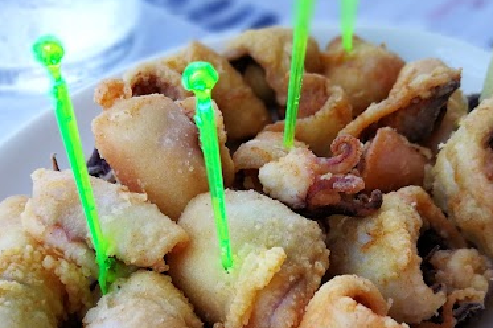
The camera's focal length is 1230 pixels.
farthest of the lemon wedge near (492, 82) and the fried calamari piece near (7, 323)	lemon wedge
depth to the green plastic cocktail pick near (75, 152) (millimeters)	295
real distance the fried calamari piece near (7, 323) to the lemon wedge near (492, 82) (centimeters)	16
